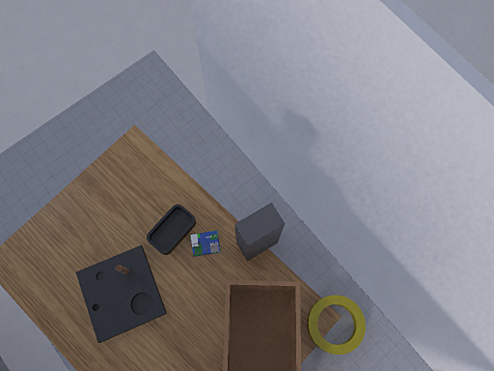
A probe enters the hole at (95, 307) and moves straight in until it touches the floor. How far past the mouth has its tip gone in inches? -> 0.5
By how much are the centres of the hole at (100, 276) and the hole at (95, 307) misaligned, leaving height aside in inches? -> 2.4
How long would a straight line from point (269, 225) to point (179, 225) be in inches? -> 10.2
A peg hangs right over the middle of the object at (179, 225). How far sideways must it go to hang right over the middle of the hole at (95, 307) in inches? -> 8.3
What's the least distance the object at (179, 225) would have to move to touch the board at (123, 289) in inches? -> 0.6
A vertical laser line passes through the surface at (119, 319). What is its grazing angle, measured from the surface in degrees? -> 90
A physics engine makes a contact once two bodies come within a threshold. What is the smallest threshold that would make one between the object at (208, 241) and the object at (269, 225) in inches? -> 1.4
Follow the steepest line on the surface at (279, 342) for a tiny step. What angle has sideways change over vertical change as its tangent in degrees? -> 90
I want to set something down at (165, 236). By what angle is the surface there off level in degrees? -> 0
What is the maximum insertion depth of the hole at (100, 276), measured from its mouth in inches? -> 0.3
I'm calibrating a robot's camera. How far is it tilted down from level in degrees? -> 73
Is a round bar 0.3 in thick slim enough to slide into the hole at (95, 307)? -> yes
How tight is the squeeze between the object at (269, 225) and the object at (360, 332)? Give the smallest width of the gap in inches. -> 5.6
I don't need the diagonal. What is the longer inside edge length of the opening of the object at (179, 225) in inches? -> 3.5
